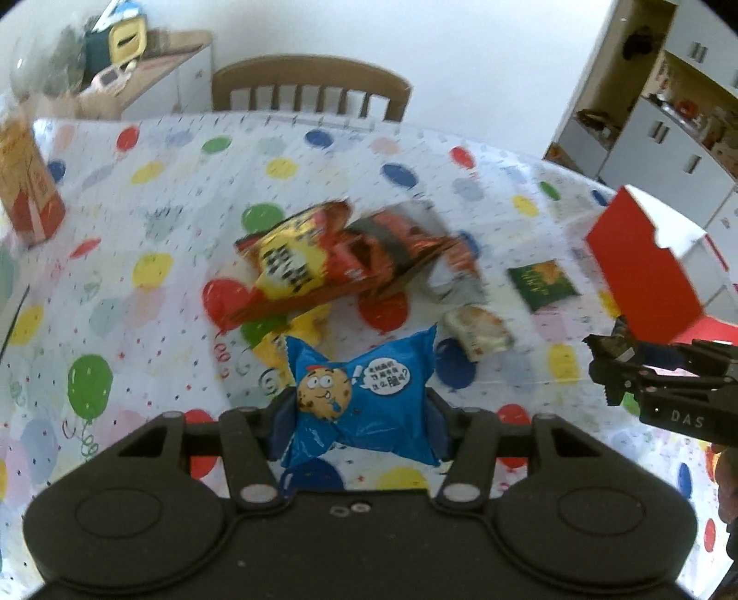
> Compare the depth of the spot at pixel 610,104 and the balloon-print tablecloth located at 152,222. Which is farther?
the spot at pixel 610,104
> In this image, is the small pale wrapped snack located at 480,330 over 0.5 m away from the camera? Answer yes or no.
no
